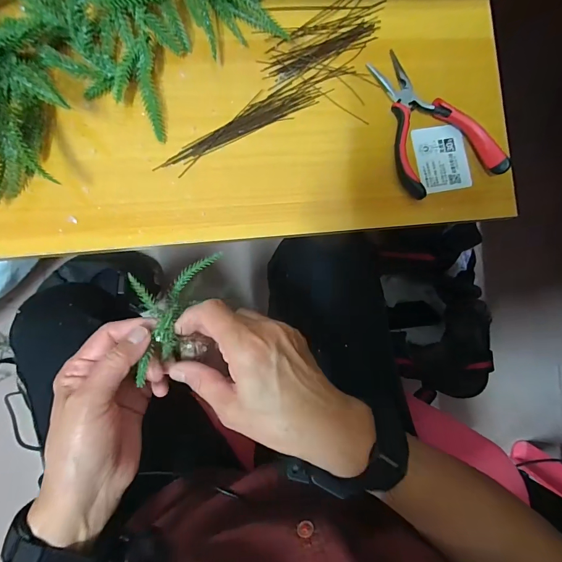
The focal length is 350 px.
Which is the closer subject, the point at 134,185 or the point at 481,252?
the point at 134,185

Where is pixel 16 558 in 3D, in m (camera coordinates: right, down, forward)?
(-0.158, 0.166, 0.206)

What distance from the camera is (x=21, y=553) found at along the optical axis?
207 mm

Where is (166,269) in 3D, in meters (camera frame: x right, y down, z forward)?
(-0.260, -0.026, 0.784)

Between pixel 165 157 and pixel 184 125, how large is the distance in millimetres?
32

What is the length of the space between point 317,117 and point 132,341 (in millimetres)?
235

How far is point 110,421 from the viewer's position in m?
0.23

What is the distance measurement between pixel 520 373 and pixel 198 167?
0.91m

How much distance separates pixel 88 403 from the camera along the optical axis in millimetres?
219

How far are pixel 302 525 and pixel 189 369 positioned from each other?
0.486ft

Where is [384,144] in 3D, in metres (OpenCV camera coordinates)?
(0.091, -0.120, 0.305)

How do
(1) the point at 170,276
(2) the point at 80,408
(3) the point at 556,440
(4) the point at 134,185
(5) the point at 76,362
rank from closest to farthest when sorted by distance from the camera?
(2) the point at 80,408
(5) the point at 76,362
(4) the point at 134,185
(1) the point at 170,276
(3) the point at 556,440

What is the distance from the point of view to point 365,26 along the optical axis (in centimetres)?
30.8

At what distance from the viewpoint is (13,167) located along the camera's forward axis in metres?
0.26

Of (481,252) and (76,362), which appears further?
(481,252)

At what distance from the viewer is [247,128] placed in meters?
0.29

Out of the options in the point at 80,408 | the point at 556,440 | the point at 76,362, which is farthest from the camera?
the point at 556,440

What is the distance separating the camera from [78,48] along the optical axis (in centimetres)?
26.3

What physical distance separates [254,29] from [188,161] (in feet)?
0.42

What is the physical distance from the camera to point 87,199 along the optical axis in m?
0.27

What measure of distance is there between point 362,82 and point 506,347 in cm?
80.0

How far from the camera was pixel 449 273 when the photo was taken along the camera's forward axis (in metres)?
0.77
